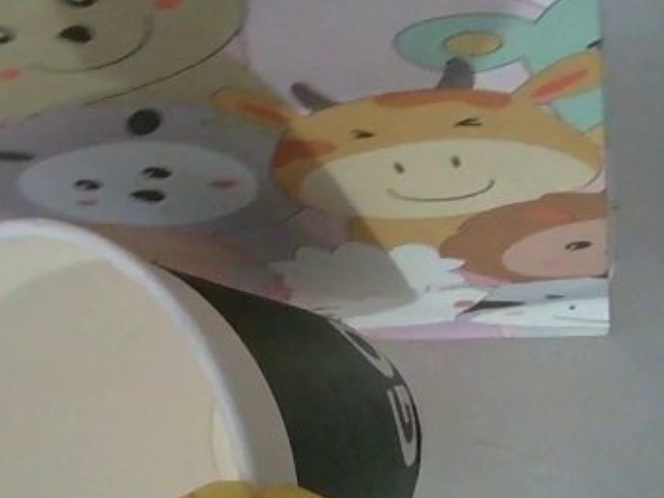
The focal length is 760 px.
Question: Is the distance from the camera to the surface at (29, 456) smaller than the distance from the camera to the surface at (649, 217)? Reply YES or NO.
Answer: YES

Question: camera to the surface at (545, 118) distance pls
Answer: ~12 cm

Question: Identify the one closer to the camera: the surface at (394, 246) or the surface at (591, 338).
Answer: the surface at (394, 246)

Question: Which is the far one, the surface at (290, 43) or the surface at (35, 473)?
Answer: the surface at (35, 473)

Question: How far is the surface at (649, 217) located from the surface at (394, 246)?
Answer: ~12 cm

